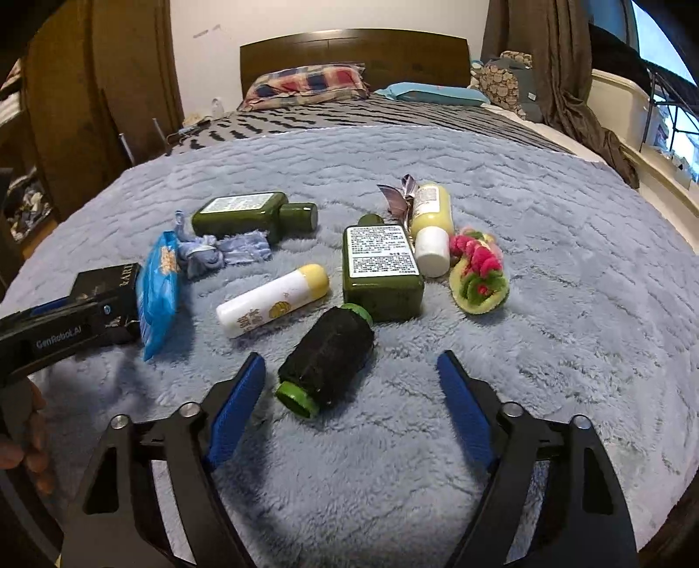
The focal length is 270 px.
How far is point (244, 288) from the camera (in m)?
0.167
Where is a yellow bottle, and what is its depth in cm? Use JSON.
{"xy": [430, 223], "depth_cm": 16.8}
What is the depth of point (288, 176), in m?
0.309
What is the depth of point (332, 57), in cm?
118.4
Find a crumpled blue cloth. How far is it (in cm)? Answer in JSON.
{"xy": [227, 254], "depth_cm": 18.5}
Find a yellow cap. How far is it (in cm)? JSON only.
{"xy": [314, 281], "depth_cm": 14.8}
